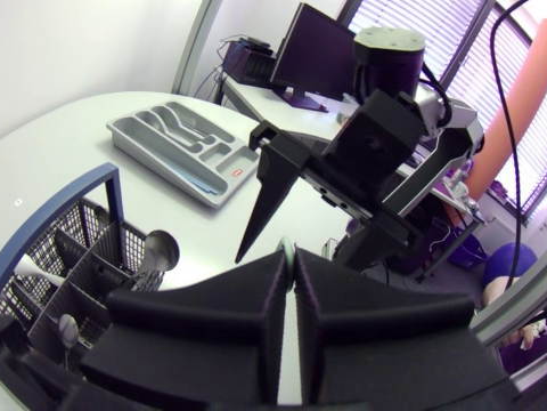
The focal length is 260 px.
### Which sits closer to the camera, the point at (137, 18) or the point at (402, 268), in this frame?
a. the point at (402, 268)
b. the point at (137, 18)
b

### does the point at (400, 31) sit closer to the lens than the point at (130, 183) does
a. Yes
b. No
a

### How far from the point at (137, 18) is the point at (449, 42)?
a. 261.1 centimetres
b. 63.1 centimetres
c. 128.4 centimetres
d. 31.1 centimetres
a

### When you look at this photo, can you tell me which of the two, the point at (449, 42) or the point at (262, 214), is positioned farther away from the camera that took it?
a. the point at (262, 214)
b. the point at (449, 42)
b

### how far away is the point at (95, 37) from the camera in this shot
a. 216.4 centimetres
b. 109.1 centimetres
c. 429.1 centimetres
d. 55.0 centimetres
d

